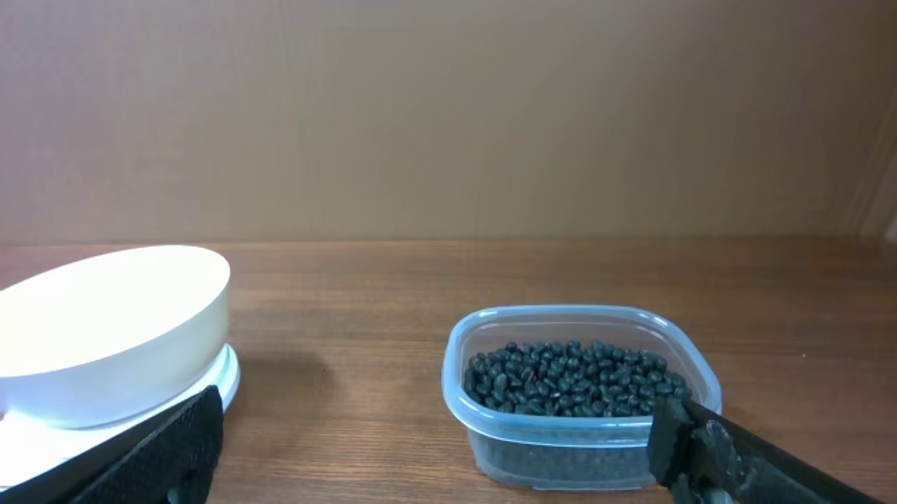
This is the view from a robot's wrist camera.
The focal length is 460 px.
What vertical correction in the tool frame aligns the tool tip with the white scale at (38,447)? Down 16.2 centimeters
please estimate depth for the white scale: About 28.7 centimeters
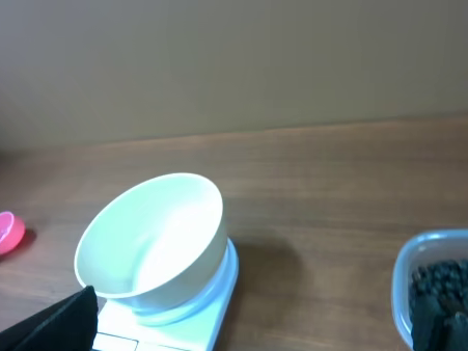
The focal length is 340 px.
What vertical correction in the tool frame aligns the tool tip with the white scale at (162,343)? Down 21.8 centimeters
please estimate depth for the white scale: About 34.3 centimeters
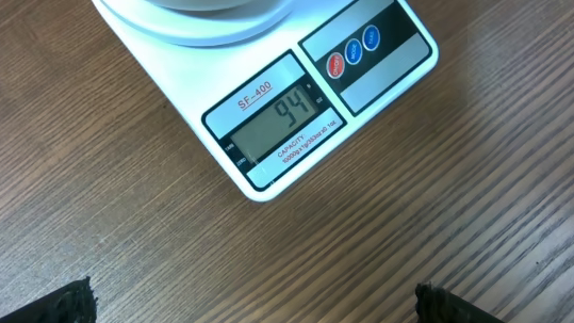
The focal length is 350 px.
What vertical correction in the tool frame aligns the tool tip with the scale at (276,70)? Up 4.1 centimeters
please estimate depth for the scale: About 20.0 centimeters
